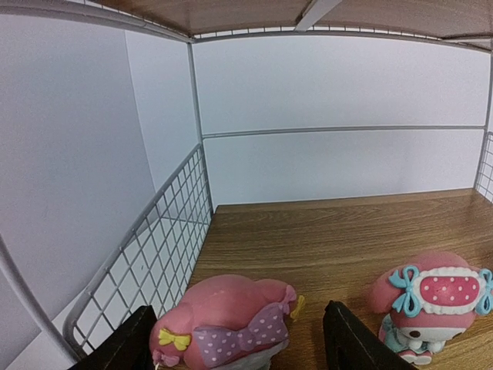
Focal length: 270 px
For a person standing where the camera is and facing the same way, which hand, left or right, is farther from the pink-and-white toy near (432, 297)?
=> left
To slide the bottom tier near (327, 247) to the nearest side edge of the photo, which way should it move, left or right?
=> right
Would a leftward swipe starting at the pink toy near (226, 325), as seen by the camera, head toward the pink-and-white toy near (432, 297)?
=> no
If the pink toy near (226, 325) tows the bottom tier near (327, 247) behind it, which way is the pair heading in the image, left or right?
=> left
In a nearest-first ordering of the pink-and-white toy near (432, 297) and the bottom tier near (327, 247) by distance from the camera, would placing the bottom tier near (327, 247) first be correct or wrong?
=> wrong
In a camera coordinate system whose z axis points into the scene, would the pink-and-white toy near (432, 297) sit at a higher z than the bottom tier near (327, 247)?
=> no
